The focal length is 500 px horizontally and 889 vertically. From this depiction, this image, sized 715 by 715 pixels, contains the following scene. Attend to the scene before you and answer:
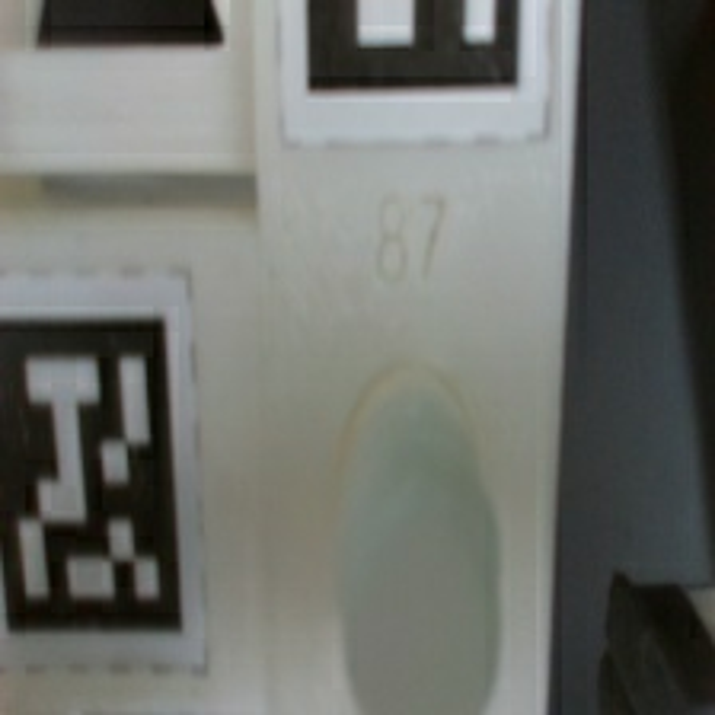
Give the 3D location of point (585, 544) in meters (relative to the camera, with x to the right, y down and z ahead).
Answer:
(0.070, 0.034, 0.160)

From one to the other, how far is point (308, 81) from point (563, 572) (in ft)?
0.469

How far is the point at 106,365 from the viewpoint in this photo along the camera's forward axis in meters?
0.053

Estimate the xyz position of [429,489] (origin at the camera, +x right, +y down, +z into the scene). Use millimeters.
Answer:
(5, 6, 41)

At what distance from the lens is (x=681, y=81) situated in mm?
142

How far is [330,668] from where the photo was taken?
0.055m

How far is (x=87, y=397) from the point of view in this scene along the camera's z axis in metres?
0.053

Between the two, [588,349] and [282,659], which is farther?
[588,349]

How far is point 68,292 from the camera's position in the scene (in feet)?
0.171

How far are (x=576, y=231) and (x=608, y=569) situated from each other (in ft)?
0.204

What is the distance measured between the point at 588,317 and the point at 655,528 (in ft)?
0.149

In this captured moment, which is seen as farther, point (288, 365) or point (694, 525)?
point (694, 525)

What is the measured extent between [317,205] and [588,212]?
0.120 metres

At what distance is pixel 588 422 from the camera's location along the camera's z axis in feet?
0.506

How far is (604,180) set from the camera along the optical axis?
0.145m

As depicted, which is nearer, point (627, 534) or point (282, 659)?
point (282, 659)

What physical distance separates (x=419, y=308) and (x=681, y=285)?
133 mm

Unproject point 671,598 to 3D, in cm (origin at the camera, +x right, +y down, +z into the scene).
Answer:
(4.7, 2.1, 7.6)

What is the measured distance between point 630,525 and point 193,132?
153 mm

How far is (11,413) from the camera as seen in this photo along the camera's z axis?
0.177 ft

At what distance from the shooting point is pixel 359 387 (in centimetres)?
4.9
